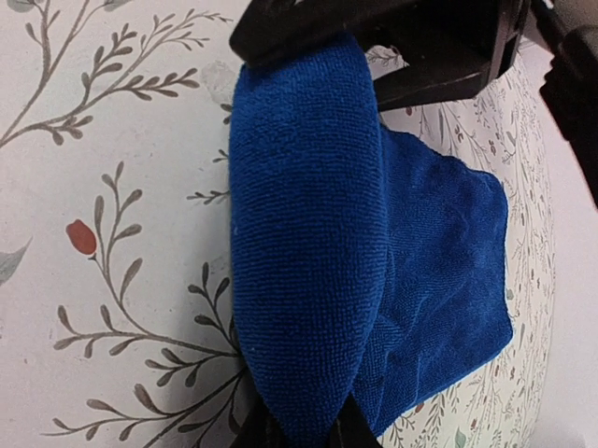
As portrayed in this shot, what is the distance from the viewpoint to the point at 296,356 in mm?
64

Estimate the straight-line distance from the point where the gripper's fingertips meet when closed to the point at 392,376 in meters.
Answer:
0.06

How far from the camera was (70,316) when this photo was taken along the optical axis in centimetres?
7.0

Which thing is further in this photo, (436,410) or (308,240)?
(436,410)

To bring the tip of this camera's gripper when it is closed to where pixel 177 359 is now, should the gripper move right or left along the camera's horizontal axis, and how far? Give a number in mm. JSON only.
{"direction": "left", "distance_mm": 39}

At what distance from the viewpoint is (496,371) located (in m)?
0.23

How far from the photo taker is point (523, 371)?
0.935ft

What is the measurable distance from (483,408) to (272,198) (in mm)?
273

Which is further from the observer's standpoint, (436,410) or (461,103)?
(461,103)

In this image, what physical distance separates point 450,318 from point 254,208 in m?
0.14

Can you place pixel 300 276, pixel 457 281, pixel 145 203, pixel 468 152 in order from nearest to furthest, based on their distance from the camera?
pixel 300 276
pixel 145 203
pixel 457 281
pixel 468 152

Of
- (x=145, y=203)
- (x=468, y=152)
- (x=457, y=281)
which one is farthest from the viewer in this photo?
(x=468, y=152)

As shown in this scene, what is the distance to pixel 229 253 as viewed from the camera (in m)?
0.10

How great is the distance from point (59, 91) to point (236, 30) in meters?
0.06

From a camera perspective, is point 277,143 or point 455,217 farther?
point 455,217

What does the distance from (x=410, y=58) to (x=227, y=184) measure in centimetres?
8.5

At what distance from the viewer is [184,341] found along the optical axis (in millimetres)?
89

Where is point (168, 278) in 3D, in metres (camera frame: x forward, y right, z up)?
(0.089, -0.040, -0.017)

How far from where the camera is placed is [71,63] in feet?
0.24

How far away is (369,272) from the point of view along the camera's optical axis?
7.0 centimetres

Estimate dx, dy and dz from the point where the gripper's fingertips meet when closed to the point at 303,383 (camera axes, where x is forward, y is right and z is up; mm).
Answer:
(-31, -1, 18)

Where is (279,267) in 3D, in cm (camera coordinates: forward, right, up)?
(6.8, -0.4, -1.0)

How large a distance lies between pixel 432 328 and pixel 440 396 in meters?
0.06

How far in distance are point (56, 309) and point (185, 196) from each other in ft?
0.17

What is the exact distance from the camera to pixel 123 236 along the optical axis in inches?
3.26

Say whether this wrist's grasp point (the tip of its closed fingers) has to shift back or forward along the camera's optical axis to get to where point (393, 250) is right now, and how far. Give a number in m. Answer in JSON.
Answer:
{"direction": "forward", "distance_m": 0.043}

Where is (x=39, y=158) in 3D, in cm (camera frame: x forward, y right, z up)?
(6.9, -7.5, 1.8)
